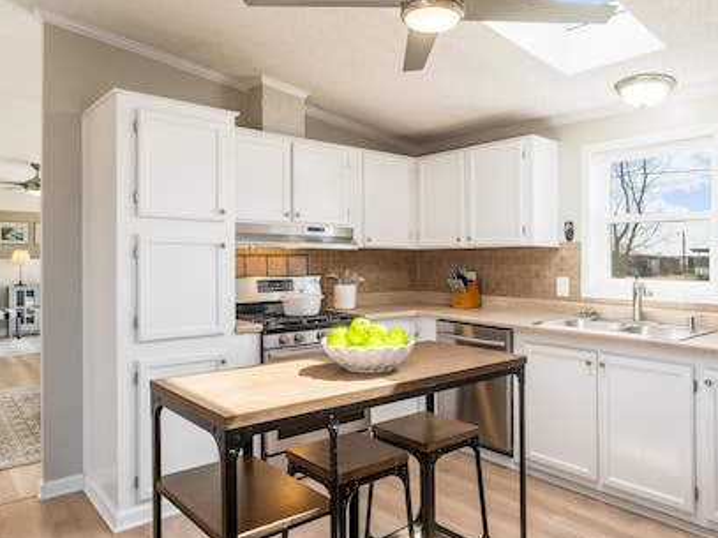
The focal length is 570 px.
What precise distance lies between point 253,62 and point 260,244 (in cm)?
116

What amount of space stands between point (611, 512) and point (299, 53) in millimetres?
3085

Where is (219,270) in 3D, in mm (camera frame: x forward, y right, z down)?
(3150, -762, 8)

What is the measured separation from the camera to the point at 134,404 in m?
2.90

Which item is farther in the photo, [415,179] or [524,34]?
[415,179]

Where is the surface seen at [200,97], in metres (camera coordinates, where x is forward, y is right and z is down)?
(3.82, -1.06, -1.14)

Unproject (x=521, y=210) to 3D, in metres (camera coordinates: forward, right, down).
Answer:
(3.82, 1.11, -0.40)

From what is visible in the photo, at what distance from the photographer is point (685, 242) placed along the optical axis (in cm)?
341

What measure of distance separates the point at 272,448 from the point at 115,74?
241 centimetres

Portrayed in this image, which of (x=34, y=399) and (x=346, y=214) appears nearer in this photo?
(x=346, y=214)

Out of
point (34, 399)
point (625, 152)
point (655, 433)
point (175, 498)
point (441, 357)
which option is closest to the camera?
point (175, 498)

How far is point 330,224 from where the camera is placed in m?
4.08

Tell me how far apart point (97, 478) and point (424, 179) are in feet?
9.86

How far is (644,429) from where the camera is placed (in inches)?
112

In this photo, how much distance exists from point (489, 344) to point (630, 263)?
110cm

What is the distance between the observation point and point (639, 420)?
9.37 feet

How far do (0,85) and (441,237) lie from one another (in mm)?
3618

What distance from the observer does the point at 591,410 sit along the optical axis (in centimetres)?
306

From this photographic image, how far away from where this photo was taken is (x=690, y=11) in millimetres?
2375

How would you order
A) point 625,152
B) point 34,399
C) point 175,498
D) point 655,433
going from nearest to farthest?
point 175,498, point 655,433, point 625,152, point 34,399

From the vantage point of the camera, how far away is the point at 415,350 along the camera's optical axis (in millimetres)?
2352

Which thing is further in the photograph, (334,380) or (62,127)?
(62,127)

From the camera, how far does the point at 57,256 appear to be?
3245 millimetres
